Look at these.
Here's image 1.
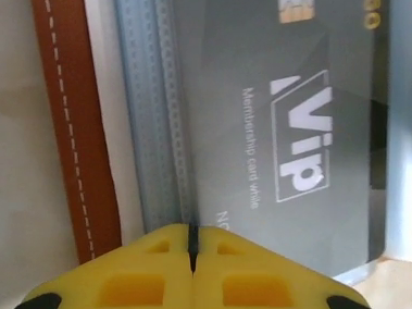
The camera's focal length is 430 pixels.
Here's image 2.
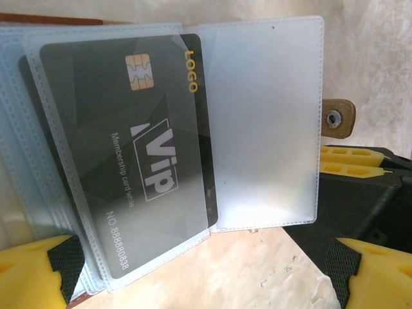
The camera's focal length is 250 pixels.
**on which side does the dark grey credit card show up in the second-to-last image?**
right

